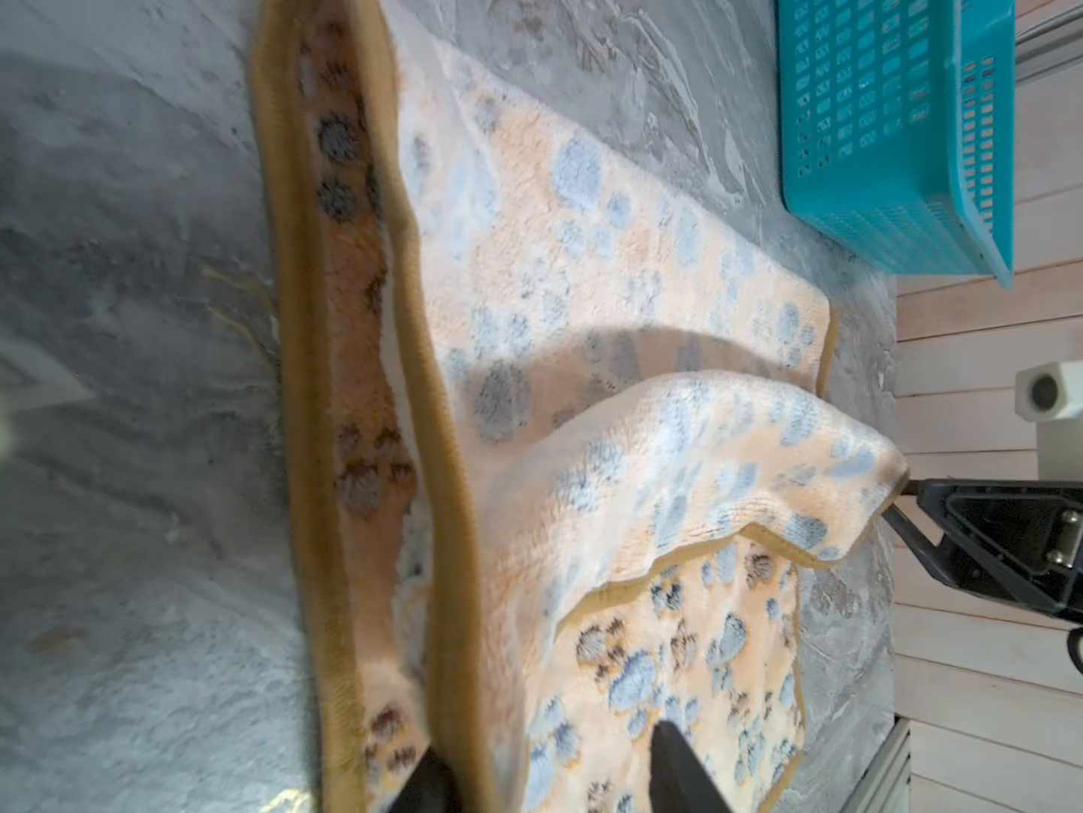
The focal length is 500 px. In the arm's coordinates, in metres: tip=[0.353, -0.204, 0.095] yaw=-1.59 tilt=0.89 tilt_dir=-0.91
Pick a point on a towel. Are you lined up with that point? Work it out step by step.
Towel: at (578, 464)
Spot straight below the gripper: (367, 657)
Error right in the image ≈ 0.041 m
Error up in the image ≈ 0.053 m
Image right, in the arm's axes = (cos(yaw), sin(yaw)) = (cos(-1.59), sin(-1.59)) = (-0.019, -1.000)
Image up, in the arm's axes = (-sin(yaw), cos(yaw)) = (1.000, -0.019)
Move = error right · image right + error up · image up = 0.041 · (-0.019, -1.000) + 0.053 · (1.000, -0.019) = (0.052, -0.042) m
New position = tip + move = (0.353, -0.204) + (0.052, -0.042) = (0.405, -0.246) m
Distance to move = √(0.052² + (-0.042)²) = 0.067 m
Lined up (within 0.02 m)? 0.067 ≥ 0.02, so no
